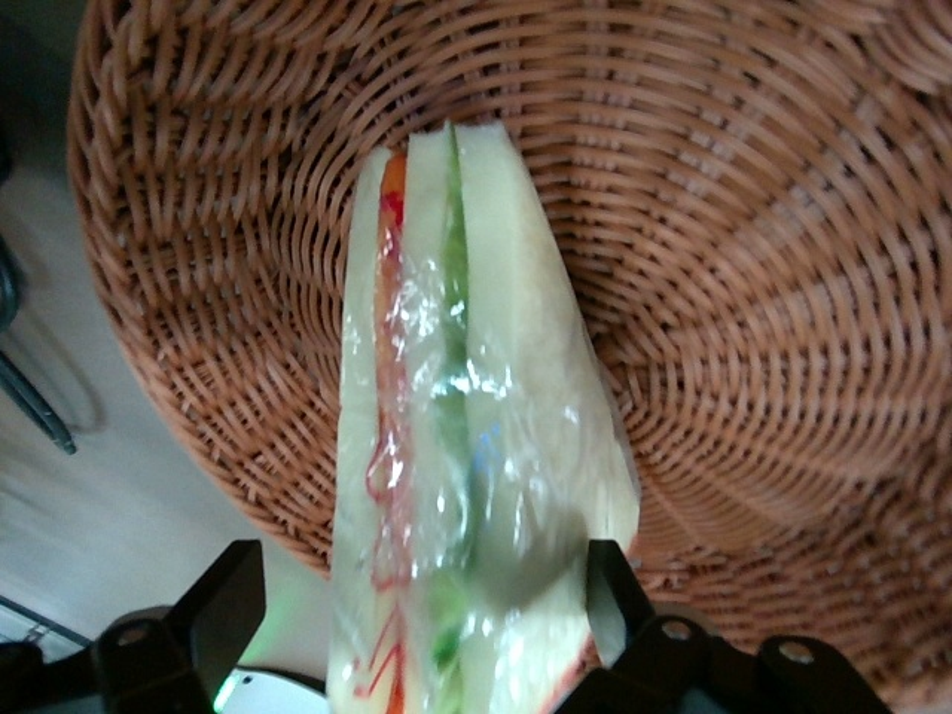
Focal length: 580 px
### Given the fingertips' 20 mm straight-line range, does the sandwich located at (476, 446) lie out of range? Write 1 for yes and 0 for no.
1

### Does the basket located at (744, 267) fall outside a 300 mm radius around the gripper's fingertips? Write 1 for yes and 0 for no.
0

